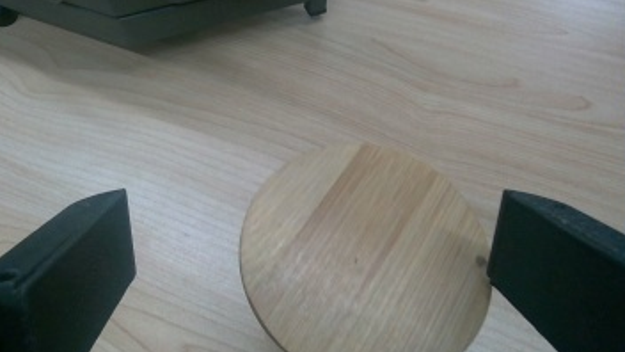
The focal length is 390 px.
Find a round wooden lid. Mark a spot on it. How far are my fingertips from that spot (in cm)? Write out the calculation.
Where the fingertips would meet: at (306, 200), depth ≈ 11.2 cm
Round wooden lid: at (363, 262), depth ≈ 9.5 cm
Forward = object depth - fingertip depth = 9.5 - 11.2 = -1.7 cm
Right of the fingertips ≈ 1.3 cm
Down from the fingertips ≈ 1.4 cm
Total distance = sqrt(forward^2 + right^2 + down^2) = sqrt((-1.7)^2 + 1.3^2 + 1.4^2) = 2.6 cm
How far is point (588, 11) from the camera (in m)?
0.252
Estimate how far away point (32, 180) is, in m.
0.203
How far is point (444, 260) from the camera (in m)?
0.095
